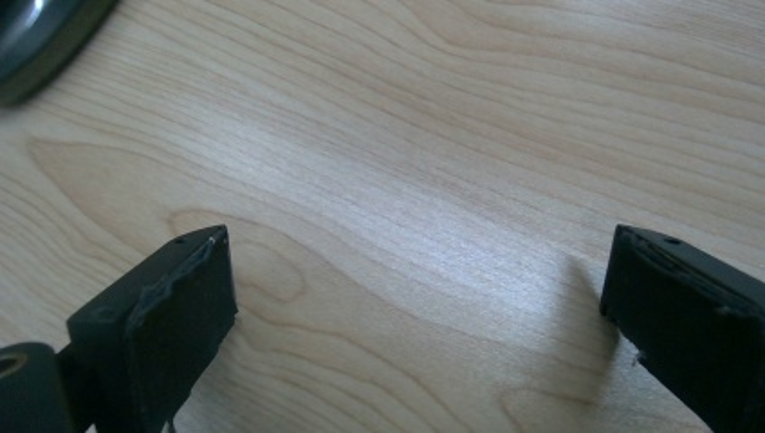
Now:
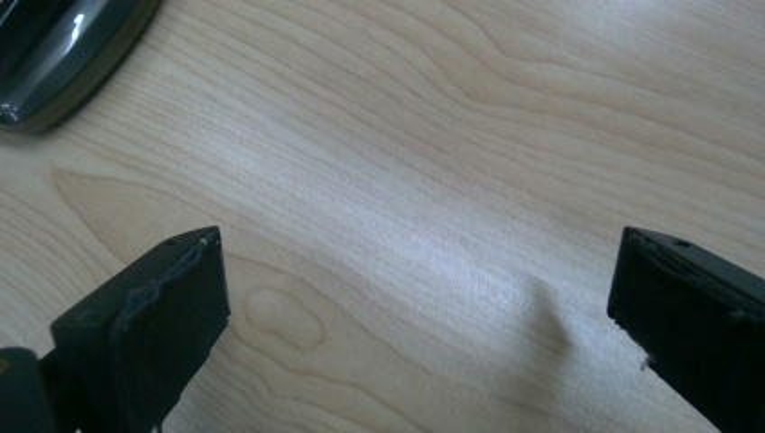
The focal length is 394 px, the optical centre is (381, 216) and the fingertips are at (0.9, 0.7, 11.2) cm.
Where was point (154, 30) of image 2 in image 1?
[127, 1]
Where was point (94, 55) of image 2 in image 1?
[63, 21]
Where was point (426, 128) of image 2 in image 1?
[406, 77]
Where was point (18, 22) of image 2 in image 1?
out of view
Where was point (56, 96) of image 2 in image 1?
[25, 66]
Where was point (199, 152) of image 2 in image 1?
[176, 114]
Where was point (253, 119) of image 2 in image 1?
[230, 79]
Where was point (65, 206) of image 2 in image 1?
[40, 173]
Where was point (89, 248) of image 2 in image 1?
[64, 212]
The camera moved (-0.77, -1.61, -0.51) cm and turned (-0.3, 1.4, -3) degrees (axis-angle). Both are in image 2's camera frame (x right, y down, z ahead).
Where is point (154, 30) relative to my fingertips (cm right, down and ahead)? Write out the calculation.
Match in image 1: (127, 1)
Lens distortion: small
With the camera's turn undone = (127, 1) rotated by (0.3, -1.4, 3) degrees = (124, -19)
Parallax in y = -19 − 30 = -49 px
Pixels from centre = -19 − 216 = -235 px
Depth = (focal length × move down − pixels from centre × move ahead) ÷ parallax = (394 × (-1.61) − (-235) × (-0.51)) ÷ (-49) = (-634.34 − 119.85) ÷ (-49) = -754.19 ÷ (-49) = 15.4 cm
Right of the camera = (x − centre x) × depth ÷ focal length = (154 − 381) × 15.4 ÷ 394 = -8.9 cm
Down from the camera = (y − centre y) × depth ÷ focal length = (30 − 216) × 15.4 ÷ 394 = -7.3 cm
Offset = (right, down, depth) − fingertips = (-8.9, -7.3, 15.4) − (0.9, 0.7, 11.2) = (-9.8, -8.0, 4.2) cm
Is that point where the fingertips would close? no
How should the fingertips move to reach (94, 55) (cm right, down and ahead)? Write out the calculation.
Match in image 1: (63, 21)
Lens distortion: small
With the camera's turn undone = (63, 21) rotated by (0.3, -1.4, 3) degrees = (57, -3)
Parallax in y = -3 − 55 = -58 px
Pixels from centre = -3 − 216 = -219 px
Depth = (focal length × move down − pixels from centre × move ahead) ÷ parallax = (394 × (-1.61) − (-219) × (-0.51)) ÷ (-58) = (-634.34 − 111.69) ÷ (-58) = -746.03 ÷ (-58) = 12.9 cm
Right of the camera = (x − centre x) × depth ÷ focal length = (94 − 381) × 12.9 ÷ 394 = -9.4 cm
Down from the camera = (y − centre y) × depth ÷ focal length = (55 − 216) × 12.9 ÷ 394 = -5.3 cm
Offset = (right, down, depth) − fingertips = (-9.4, -5.3, 12.9) − (0.9, 0.7, 11.2) = (-10.3, -6.0, 1.7) cm
Is that point where the fingertips would close? no
